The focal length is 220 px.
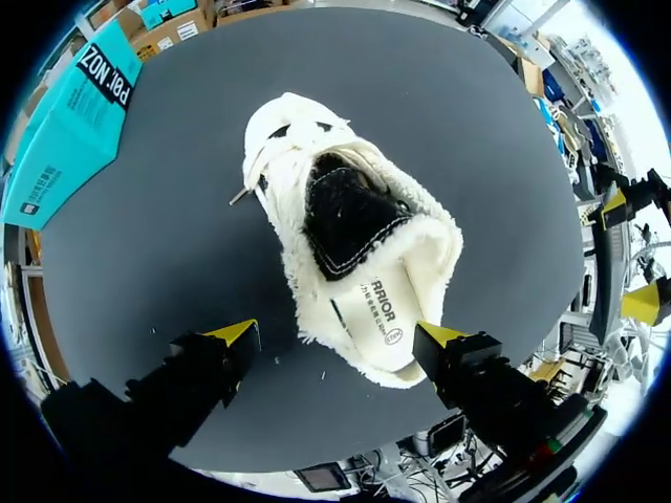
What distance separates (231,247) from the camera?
18.1 centimetres

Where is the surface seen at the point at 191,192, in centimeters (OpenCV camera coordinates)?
(-14.3, -5.3, 17.8)

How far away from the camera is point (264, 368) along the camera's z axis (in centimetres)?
17.7

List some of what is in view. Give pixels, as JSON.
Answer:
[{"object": "white fleece-lined shoe", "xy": [367, 299]}]

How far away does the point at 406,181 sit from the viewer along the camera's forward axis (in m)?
0.112

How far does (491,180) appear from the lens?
22.8 cm

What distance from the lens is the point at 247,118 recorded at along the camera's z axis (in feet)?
0.626

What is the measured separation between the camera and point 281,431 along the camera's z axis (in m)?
0.172

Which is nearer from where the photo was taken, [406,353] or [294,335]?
[406,353]

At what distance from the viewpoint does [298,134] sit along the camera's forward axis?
117 millimetres

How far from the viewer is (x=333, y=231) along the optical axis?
9.4cm

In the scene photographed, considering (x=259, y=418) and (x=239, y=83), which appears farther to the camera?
(x=239, y=83)

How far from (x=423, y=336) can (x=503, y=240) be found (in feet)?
0.726

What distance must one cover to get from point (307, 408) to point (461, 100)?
439 millimetres

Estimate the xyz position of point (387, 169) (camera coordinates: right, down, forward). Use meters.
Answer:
(0.028, -0.044, 0.118)

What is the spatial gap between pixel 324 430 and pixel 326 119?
0.296m

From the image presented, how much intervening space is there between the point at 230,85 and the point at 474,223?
1.088ft
